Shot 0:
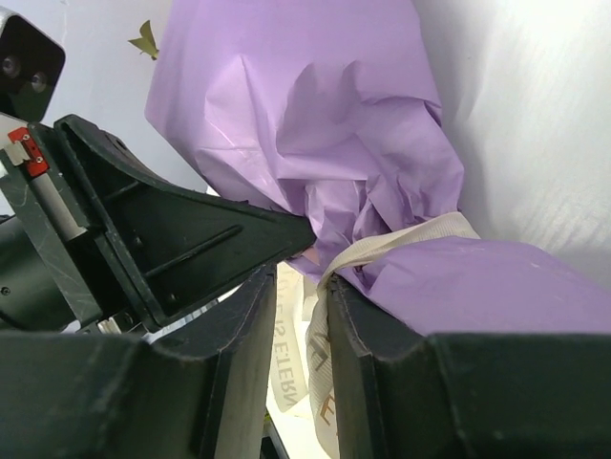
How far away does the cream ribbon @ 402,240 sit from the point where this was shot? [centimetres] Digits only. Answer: 12.6
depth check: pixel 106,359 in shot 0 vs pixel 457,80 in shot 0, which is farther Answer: pixel 457,80 in shot 0
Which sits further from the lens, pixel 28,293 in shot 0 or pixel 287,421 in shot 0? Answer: pixel 287,421 in shot 0
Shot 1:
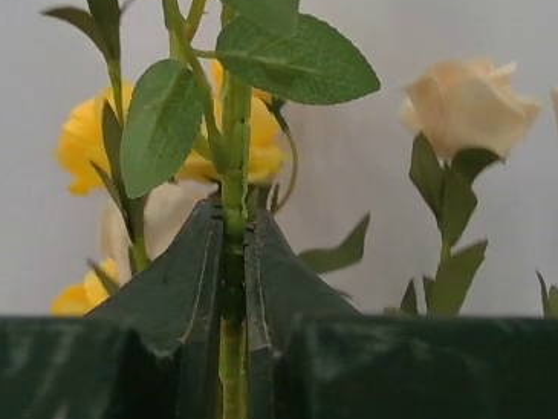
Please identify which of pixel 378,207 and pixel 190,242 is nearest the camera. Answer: pixel 190,242
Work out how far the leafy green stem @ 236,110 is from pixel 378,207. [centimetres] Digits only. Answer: 21.6
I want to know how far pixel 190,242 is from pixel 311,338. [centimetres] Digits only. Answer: 7.8
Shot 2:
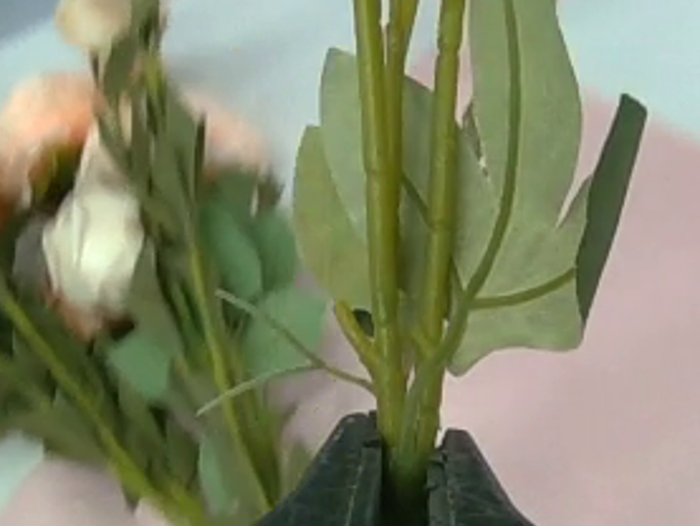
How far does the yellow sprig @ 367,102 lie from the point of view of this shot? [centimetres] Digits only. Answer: 13.7
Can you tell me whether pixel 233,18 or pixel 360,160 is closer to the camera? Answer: pixel 360,160
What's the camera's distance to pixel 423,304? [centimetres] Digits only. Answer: 13.4
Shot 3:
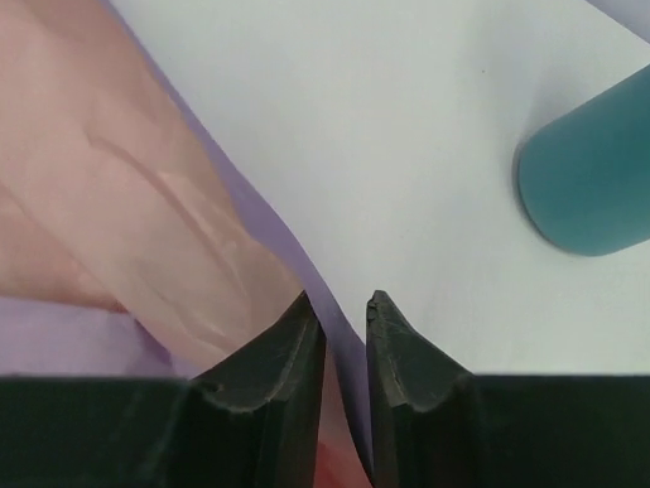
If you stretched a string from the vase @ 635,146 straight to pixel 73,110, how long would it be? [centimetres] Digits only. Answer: 27.2
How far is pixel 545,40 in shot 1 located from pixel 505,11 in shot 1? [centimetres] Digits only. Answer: 2.3
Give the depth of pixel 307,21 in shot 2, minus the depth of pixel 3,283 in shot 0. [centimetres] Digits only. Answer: 35.1
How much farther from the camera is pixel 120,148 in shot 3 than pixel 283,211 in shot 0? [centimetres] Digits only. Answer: 3.9
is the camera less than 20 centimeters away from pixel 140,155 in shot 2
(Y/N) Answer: N
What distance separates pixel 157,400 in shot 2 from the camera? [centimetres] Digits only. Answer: 37.3
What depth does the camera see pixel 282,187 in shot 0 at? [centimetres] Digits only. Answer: 15.5
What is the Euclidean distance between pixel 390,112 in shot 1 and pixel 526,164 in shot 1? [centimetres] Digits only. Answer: 7.2
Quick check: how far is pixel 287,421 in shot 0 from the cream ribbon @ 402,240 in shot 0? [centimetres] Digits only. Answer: 22.8
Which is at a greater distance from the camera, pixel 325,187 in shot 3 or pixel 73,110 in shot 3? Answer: pixel 325,187 in shot 3
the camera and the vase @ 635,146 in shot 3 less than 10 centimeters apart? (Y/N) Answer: N
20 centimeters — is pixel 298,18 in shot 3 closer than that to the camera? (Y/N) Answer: N
